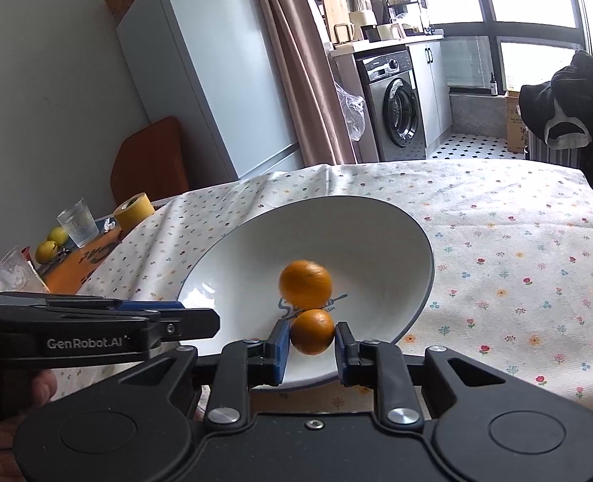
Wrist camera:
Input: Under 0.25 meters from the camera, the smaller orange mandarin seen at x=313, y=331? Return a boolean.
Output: True
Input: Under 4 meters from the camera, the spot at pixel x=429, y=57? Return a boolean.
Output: True
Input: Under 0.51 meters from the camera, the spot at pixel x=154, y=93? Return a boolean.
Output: False
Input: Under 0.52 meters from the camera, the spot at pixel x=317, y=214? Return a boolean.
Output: True
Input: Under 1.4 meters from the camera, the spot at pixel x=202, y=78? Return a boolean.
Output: True
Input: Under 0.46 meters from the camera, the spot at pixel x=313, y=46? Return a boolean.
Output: False
